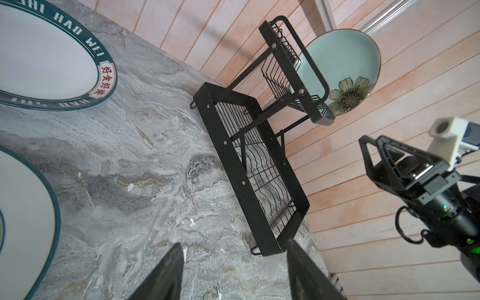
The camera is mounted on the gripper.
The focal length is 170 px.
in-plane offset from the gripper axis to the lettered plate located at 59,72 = 10.4 in to the left, 3.1 in up.
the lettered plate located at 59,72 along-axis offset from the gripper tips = 8.8 in.
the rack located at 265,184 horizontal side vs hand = Right.
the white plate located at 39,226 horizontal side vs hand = Left.
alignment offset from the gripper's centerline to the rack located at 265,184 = 3.9 in to the right, 8.7 in down.
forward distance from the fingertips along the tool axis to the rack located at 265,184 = 14.1 in.
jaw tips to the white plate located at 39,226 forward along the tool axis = 2.7 in.
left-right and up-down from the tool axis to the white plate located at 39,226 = 8.1 in to the left, 2.2 in down.
